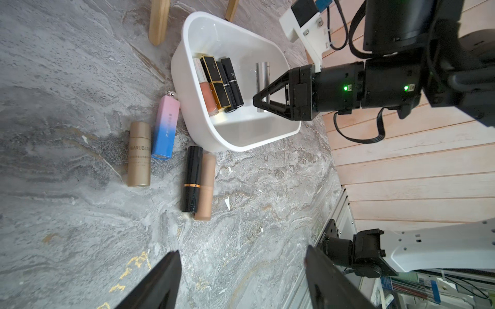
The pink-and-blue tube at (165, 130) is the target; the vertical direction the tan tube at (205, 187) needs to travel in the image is up.
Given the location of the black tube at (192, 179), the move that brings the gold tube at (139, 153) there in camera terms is 4cm right, 3cm down and 4cm forward.
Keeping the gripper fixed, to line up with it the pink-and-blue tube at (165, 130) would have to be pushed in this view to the right.
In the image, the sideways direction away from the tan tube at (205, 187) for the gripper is right.
